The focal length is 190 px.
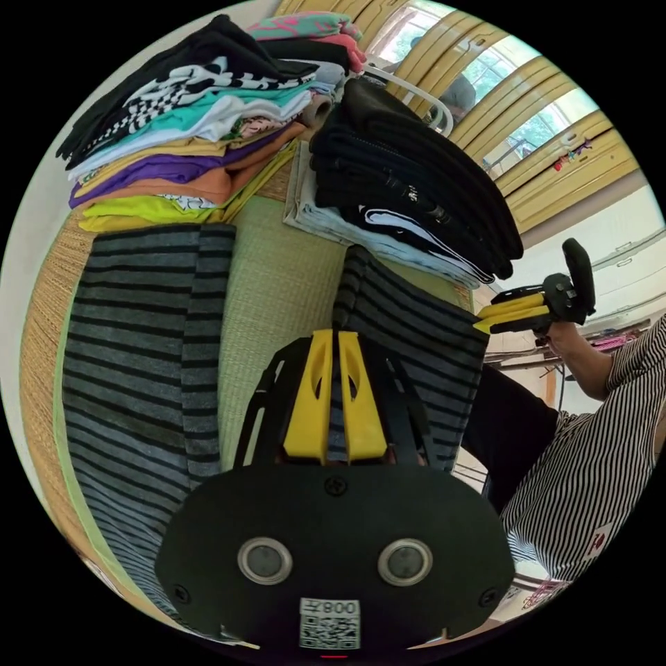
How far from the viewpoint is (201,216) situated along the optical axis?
274mm

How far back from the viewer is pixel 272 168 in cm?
35.0

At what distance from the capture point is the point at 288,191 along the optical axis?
0.36m

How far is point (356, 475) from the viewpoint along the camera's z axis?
0.05m

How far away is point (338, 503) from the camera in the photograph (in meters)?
0.04

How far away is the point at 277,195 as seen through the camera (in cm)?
35.6

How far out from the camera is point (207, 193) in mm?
217

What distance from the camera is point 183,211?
0.25m

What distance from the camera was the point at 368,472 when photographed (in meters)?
0.05
